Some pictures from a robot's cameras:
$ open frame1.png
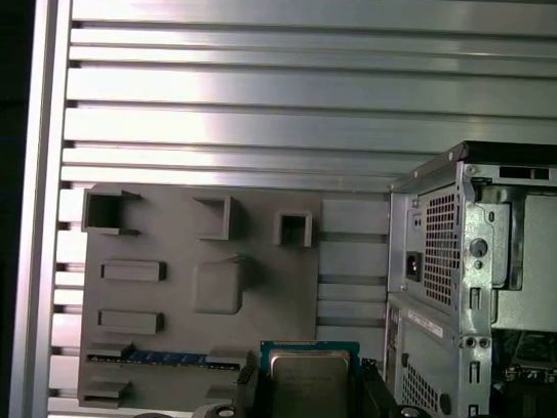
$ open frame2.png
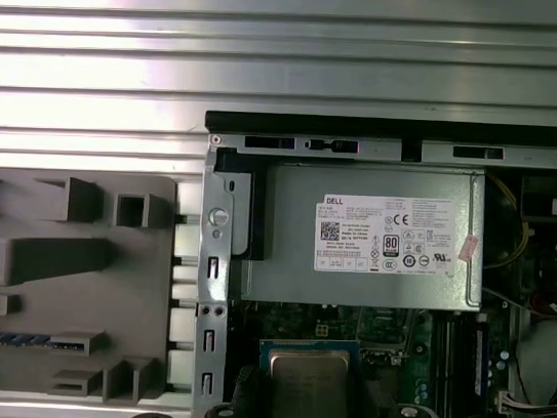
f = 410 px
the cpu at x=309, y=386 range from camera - 14.5 cm
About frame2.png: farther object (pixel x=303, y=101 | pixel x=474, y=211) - Pixel x=303, y=101
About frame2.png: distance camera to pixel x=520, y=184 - 22.5 cm
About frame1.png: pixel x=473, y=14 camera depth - 39.5 cm
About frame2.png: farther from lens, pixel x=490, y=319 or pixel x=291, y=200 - Pixel x=490, y=319
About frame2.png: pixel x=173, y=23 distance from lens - 40.4 cm
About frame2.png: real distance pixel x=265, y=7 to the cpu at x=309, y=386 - 36.7 cm
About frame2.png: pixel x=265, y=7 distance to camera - 40.1 cm
